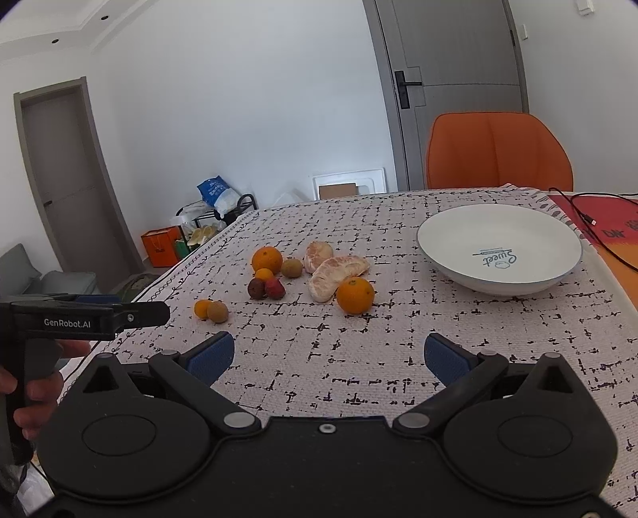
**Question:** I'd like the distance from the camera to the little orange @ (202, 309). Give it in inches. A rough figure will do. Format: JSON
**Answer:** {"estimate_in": 13}

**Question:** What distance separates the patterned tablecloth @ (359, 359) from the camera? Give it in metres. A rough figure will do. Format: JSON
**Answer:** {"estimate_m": 0.24}

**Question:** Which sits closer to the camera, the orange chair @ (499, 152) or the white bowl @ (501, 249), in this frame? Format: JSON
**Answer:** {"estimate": "white bowl"}

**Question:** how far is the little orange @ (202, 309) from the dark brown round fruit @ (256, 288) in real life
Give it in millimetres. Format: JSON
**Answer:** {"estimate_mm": 72}

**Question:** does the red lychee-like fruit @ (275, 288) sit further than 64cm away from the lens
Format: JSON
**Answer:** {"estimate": false}

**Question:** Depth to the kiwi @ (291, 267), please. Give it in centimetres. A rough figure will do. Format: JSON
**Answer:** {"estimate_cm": 38}

